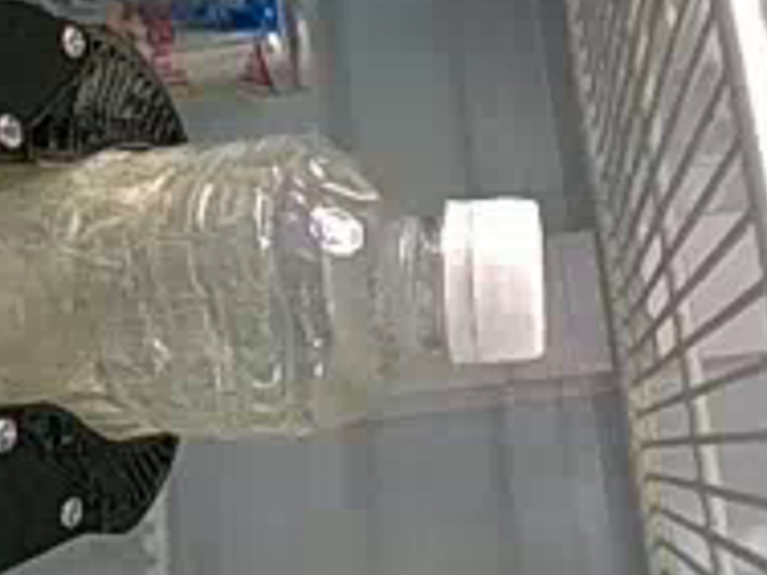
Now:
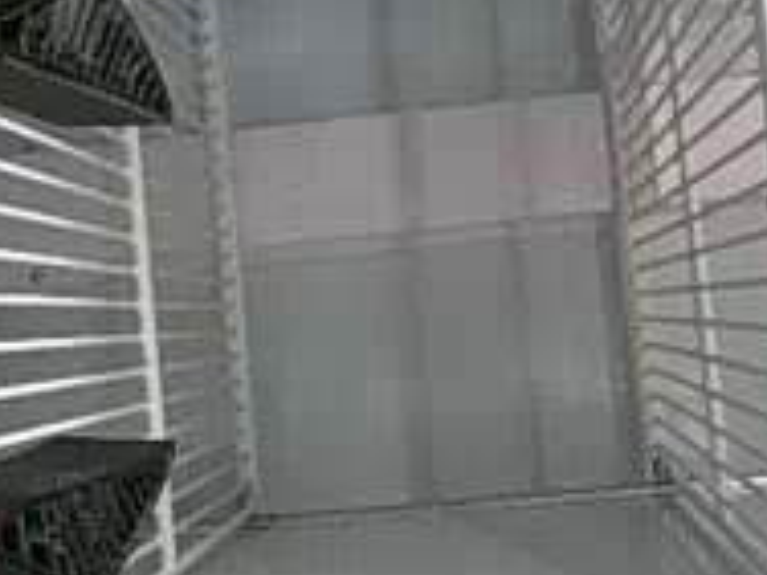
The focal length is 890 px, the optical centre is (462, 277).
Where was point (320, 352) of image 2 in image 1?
[260, 552]
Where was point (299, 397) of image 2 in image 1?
out of view
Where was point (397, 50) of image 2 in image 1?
hidden
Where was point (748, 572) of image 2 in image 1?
out of view
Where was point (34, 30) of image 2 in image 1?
moved
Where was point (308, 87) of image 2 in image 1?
hidden
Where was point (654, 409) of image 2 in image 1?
out of view
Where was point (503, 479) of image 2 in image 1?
out of view
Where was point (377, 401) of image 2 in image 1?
out of view
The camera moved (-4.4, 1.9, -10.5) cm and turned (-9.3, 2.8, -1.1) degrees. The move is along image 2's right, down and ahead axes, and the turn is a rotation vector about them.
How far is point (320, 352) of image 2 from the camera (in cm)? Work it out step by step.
In image 1: (260, 552)
Lens distortion: small
Corrected for the turn = (260, 552) rotated by (9.3, -2.8, 1.1) degrees = (218, 398)
Shift in x = 218 − 320 = -102 px
Pixels from centre = 218 − 462 = -244 px
Depth = (focal length × move right − pixels from centre × move ahead) ÷ shift = (890 × (-4.4) − (-244) × (-10.5)) ÷ (-102) = (-3916 − 2562) ÷ (-102) = -6478 ÷ (-102) = 63.5 cm
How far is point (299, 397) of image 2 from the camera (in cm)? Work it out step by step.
In image 1: out of view, so can't triangulate
Estimated depth ≈ 63.4 cm
